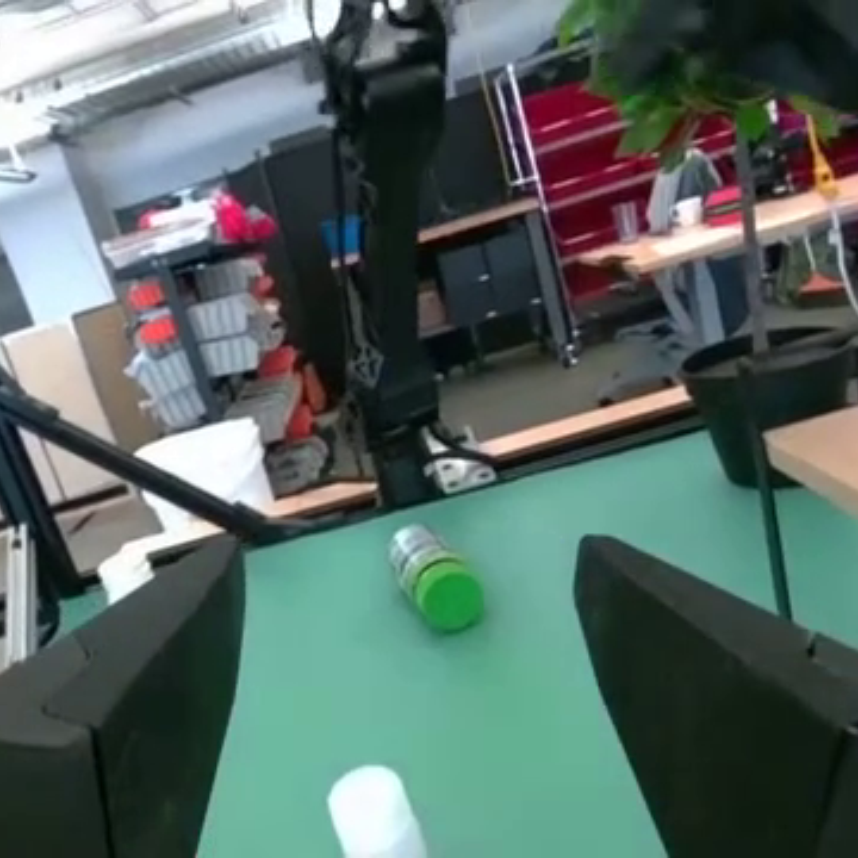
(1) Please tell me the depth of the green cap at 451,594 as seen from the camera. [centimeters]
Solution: approximately 51.5 cm
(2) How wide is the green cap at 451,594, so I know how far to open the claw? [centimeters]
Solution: approximately 4.2 cm
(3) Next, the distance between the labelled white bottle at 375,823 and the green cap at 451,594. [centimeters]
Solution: approximately 22.6 cm
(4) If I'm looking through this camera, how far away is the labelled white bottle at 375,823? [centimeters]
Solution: approximately 30.3 cm
